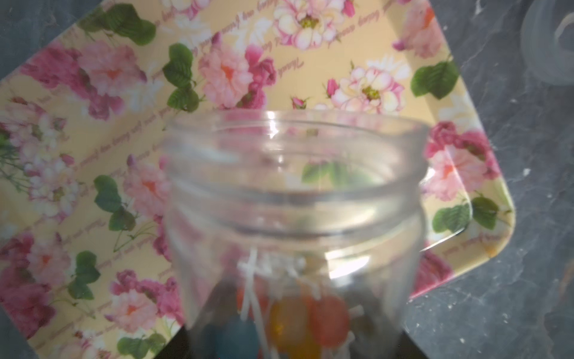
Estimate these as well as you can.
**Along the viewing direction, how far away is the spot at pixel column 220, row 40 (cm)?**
The camera is 11.2 cm from the spot at pixel column 220, row 40.

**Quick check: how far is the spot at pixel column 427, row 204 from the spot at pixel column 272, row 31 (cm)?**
They're about 13.0 cm apart.

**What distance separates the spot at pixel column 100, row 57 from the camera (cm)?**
The depth is 11.4 cm.

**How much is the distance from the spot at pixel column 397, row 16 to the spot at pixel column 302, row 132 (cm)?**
It comes to 7.7 cm.

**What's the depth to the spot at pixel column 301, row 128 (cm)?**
Roughly 11.7 cm.

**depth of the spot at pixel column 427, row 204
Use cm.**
Close to 12.1 cm.

